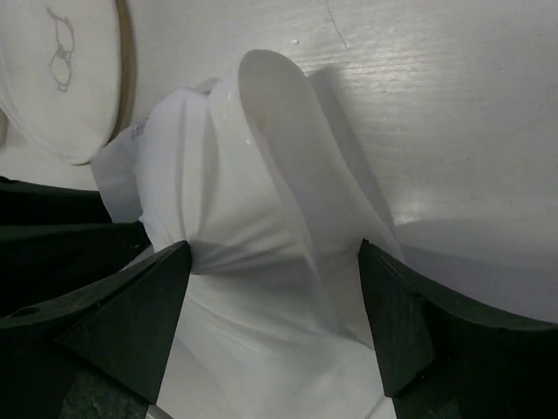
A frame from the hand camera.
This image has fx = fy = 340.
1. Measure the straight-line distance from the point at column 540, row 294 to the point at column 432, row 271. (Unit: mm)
36 mm
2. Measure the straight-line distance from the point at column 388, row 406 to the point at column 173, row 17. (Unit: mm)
225 mm
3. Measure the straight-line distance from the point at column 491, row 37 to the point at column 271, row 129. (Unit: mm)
77 mm
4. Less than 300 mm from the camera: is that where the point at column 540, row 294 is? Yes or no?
yes
